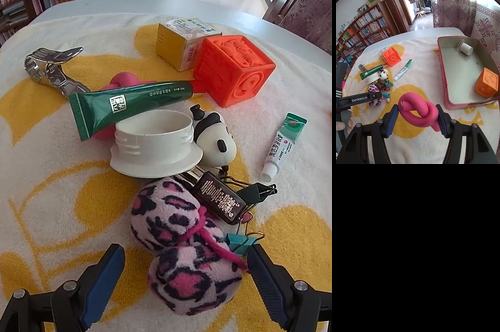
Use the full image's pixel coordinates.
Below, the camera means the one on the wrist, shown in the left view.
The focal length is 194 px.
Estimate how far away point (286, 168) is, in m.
0.17
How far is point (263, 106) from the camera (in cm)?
18.5
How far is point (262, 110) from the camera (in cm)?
18.3
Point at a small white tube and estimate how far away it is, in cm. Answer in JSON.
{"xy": [284, 145], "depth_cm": 16.7}
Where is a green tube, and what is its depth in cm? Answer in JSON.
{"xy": [125, 106], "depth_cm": 10.9}
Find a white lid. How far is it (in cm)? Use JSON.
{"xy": [155, 147], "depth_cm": 10.7}
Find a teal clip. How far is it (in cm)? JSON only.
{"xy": [241, 241], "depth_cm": 13.7}
